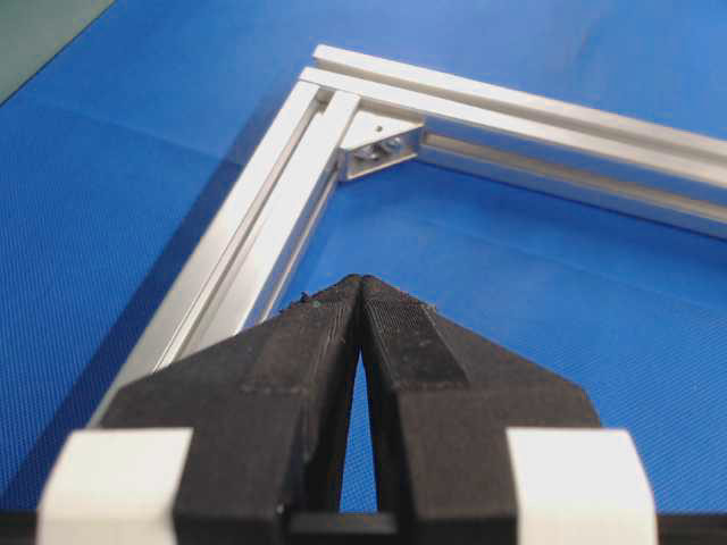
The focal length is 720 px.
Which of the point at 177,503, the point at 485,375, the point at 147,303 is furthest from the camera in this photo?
the point at 147,303

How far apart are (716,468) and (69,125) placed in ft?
0.982

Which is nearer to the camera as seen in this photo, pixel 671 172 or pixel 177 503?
pixel 177 503

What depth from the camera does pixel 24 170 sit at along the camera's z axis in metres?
0.313

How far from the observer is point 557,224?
1.012 ft

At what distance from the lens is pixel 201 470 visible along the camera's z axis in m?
0.065

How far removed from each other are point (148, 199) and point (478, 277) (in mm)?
141

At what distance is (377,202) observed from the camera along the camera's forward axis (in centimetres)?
31.1

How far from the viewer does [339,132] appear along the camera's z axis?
12.03 inches

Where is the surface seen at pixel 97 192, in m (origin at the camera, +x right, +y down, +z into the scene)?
(-0.108, -0.032, 0.306)

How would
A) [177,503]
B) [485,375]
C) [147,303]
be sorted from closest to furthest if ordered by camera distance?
[177,503], [485,375], [147,303]

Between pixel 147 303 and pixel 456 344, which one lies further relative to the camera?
pixel 147 303

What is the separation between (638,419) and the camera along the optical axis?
251 millimetres

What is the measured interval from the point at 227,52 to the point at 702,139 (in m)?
0.231

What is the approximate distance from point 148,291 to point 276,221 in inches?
2.20

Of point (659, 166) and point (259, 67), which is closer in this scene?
point (659, 166)

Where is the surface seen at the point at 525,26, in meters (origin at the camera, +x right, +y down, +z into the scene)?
(0.098, -0.135, 0.403)

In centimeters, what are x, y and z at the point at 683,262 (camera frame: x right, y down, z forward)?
(13.8, -0.2, 29.8)

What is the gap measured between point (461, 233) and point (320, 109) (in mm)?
88

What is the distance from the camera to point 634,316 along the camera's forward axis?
0.916ft

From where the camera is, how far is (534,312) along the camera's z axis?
0.911ft

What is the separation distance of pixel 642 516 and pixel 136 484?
4.4 cm

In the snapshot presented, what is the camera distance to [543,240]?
302 mm
